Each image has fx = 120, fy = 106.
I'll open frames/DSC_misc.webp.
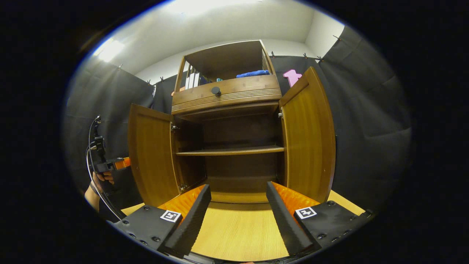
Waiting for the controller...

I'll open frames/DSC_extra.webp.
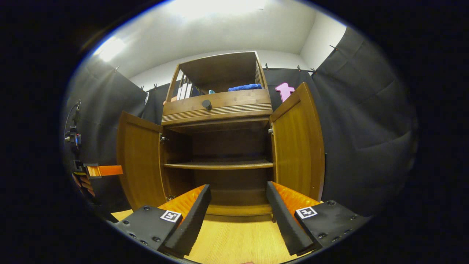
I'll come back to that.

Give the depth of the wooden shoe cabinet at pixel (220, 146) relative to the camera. 89.1 centimeters.
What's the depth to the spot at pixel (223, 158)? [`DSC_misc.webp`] 90.3 centimeters.
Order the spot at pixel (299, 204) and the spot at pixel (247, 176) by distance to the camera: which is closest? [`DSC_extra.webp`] The spot at pixel (299, 204).
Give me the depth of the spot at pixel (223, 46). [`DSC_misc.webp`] 64.8 centimeters.
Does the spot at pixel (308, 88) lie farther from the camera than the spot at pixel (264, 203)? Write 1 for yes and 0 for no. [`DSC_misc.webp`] 0
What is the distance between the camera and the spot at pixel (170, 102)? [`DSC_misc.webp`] 114.5 centimeters.
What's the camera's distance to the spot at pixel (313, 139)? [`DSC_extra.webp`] 20.7 centimeters.
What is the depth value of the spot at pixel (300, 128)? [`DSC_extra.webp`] 26.1 centimeters.
